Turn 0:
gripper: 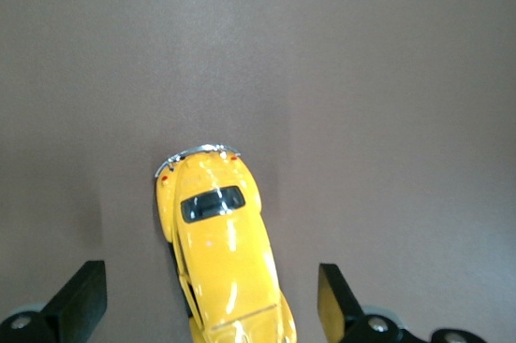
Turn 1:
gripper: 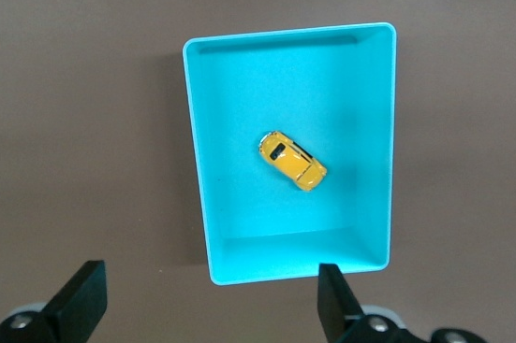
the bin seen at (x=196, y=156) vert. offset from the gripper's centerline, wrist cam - up: 0.3 inches
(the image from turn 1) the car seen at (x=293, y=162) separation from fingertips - 14.1 inches
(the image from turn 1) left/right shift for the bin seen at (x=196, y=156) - left: 1.5 inches
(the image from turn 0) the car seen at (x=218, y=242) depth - 6.1 inches
